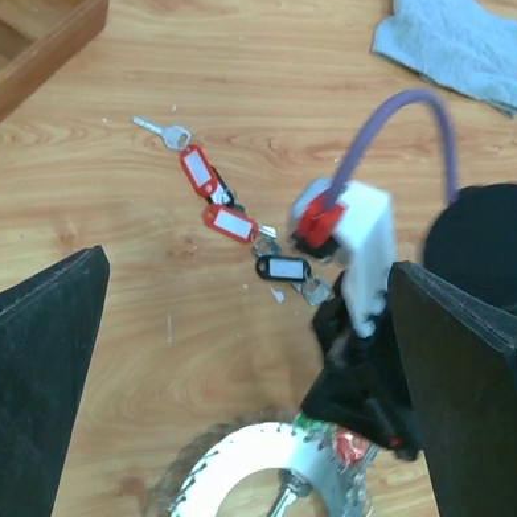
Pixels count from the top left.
The lateral shift required before the jaws line up with the red-tagged key near (226, 220) is 21 millimetres to the left.
Ignoring sideways offset, the bare key near (176, 136) is ahead of the fingertips along the tool axis by 255 millimetres.
Measured left/right from the fingertips, the bare key near (176, 136) sits 68 millimetres to the left.
In the pointing direction, the distance still to close between the jaws and the red-tagged key near (226, 220) is 185 millimetres.
